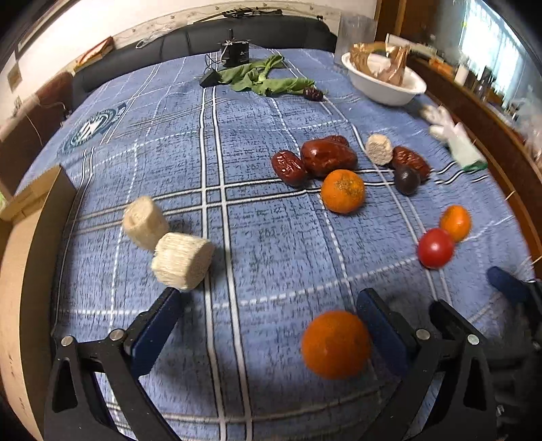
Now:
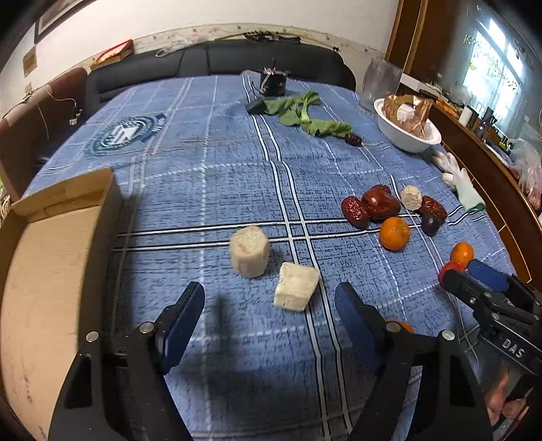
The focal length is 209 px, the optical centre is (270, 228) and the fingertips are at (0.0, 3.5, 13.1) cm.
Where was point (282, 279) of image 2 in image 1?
[157, 252]
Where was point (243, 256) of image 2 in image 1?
[128, 228]
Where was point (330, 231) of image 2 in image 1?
[255, 194]
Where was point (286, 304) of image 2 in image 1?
[166, 281]
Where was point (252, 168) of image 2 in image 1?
[178, 138]
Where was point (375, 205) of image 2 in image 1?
[313, 157]
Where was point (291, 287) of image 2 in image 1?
[163, 262]
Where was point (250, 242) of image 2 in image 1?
[137, 214]
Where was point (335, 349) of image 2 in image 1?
[234, 339]
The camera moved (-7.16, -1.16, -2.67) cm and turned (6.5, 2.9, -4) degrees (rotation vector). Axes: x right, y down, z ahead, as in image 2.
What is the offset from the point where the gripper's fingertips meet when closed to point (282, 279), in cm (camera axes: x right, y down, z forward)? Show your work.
Same point in image 1: (157, 252)
Lens distortion: too large to triangulate
Estimated depth: about 12.0 cm
Right of the camera = (x - centre x) * depth / focal length = (282 - 270) * 12.0 / 209 = 0.7 cm
Down from the camera = (y - centre y) * depth / focal length = (279 - 228) * 12.0 / 209 = 2.9 cm
Offset = (right, down, depth) - fingertips = (0.7, 2.9, 12.0) - (0.0, 3.5, 13.1) = (0.7, -0.6, -1.1) cm
Between the fingers? yes
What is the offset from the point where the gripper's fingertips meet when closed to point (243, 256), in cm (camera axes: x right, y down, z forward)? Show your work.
Same point in image 1: (128, 228)
Lens distortion: too large to triangulate
Estimated depth: about 12.6 cm
Right of the camera = (x - centre x) * depth / focal length = (243 - 270) * 12.6 / 209 = -1.6 cm
Down from the camera = (y - centre y) * depth / focal length = (256 - 228) * 12.6 / 209 = 1.7 cm
Offset = (right, down, depth) - fingertips = (-1.6, 1.7, 12.6) - (0.0, 3.5, 13.1) = (-1.6, -1.8, -0.5) cm
Between the fingers? no
